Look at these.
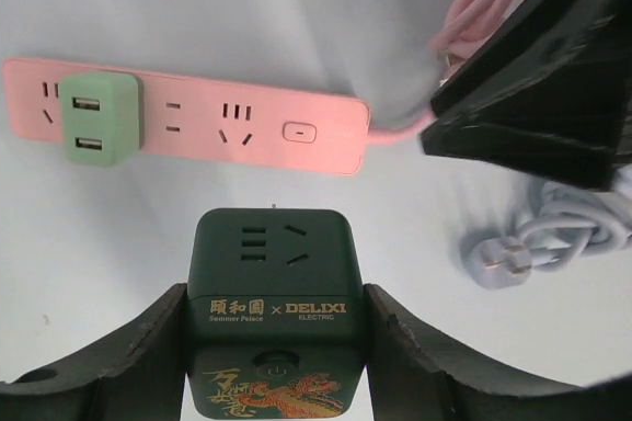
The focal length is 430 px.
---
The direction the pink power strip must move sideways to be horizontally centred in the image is right.
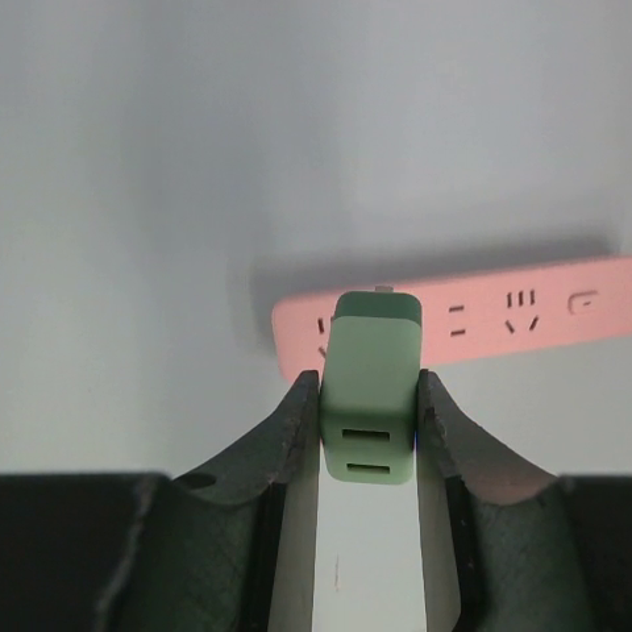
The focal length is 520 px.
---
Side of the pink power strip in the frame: right.
